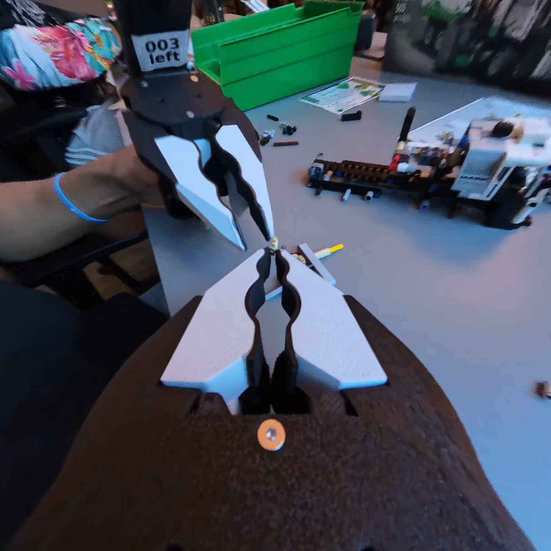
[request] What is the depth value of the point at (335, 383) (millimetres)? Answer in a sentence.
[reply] The point at (335, 383) sits 64 millimetres from the camera.
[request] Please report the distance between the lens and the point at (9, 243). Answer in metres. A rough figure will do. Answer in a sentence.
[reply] The camera is separated from the point at (9, 243) by 0.29 metres.
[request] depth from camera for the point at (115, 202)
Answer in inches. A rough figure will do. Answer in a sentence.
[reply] Measured from the camera, the point at (115, 202) is 11 inches away.
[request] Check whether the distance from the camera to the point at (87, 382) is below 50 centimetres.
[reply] yes
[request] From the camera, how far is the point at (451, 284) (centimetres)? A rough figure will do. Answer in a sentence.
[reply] Measured from the camera, the point at (451, 284) is 19 centimetres away.
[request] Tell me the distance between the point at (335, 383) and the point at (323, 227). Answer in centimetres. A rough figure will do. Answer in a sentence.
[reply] The distance from the point at (335, 383) to the point at (323, 227) is 20 centimetres.
